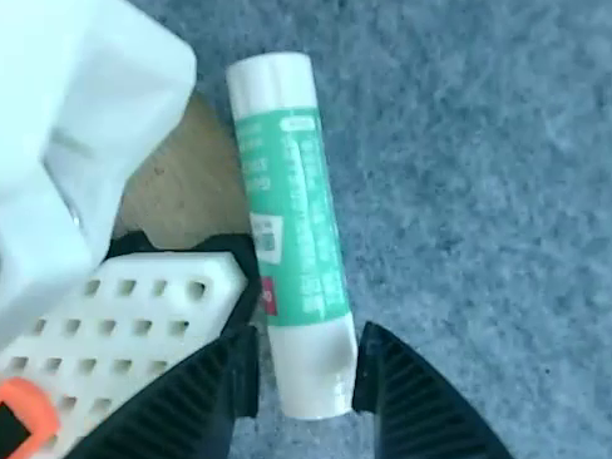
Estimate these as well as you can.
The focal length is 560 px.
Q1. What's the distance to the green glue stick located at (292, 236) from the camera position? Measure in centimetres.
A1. The green glue stick located at (292, 236) sits about 13 cm away.

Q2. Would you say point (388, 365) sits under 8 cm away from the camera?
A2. no

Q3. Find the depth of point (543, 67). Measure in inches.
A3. Around 5 in.

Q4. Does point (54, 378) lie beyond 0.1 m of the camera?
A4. yes

